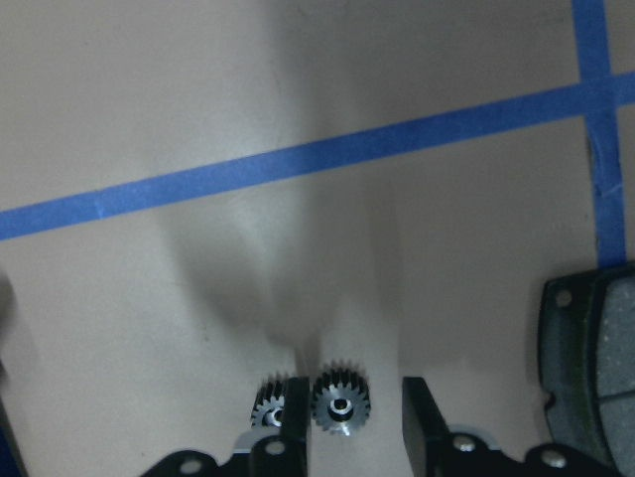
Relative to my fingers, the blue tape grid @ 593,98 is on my right.
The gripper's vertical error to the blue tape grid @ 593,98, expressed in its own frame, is 4 inches up.
